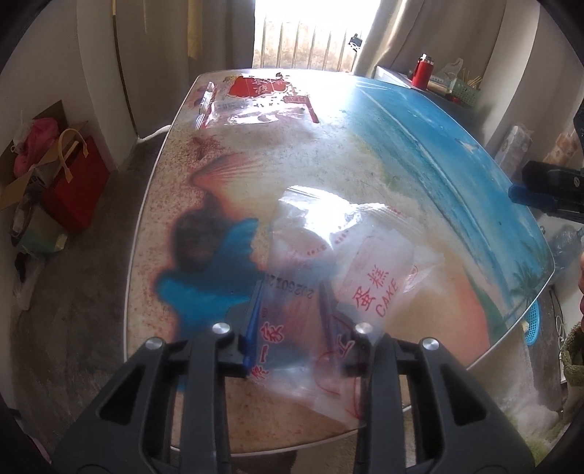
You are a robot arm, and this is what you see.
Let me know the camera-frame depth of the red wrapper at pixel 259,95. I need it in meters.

0.226

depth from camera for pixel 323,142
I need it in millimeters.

235

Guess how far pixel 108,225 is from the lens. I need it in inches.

26.7

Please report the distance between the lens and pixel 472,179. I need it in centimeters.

24.8

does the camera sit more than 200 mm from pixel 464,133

Yes

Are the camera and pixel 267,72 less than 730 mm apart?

Yes

